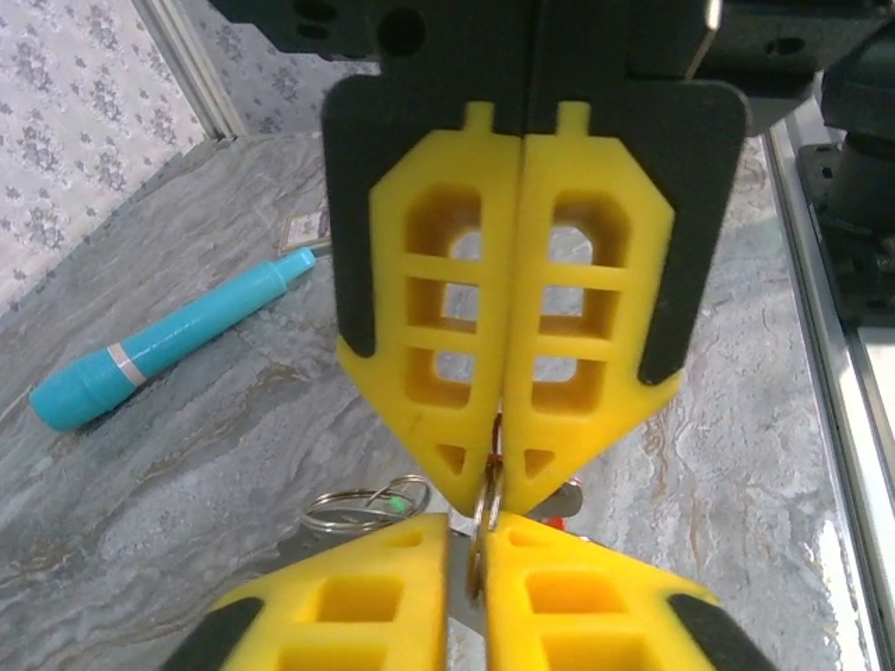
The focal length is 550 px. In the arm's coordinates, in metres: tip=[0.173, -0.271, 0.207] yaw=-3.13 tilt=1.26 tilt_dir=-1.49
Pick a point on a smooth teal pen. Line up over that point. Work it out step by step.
Smooth teal pen: at (98, 383)
Going straight down, the gripper lands: below the image
Gap right in the image ~ -0.306 m
Gap up in the image ~ 0.219 m
Image right, in the arm's axes = (cos(yaw), sin(yaw)) = (cos(-3.13), sin(-3.13)) = (-1.000, -0.012)
Image up, in the arm's axes = (-sin(yaw), cos(yaw)) = (0.012, -1.000)
Move = gap right * image right + gap up * image up = -0.306 * (-1.000, -0.012) + 0.219 * (0.012, -1.000) = (0.309, -0.215) m
New position = tip + move = (0.173, -0.271) + (0.309, -0.215) = (0.482, -0.486) m
Distance to move = sqrt(0.309**2 + (-0.215)**2) = 0.376 m
Lined up already (within 0.02 m)? 0.376 >= 0.02, so no
